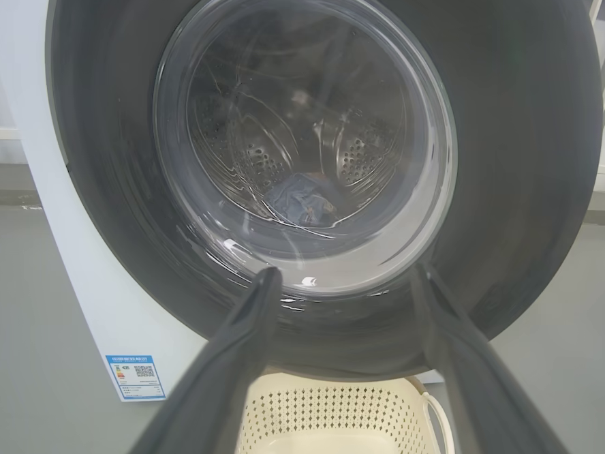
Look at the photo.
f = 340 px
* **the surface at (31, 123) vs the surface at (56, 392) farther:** surface at (56, 392)
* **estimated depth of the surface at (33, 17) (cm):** 30.6
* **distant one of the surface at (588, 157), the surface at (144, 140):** surface at (144, 140)
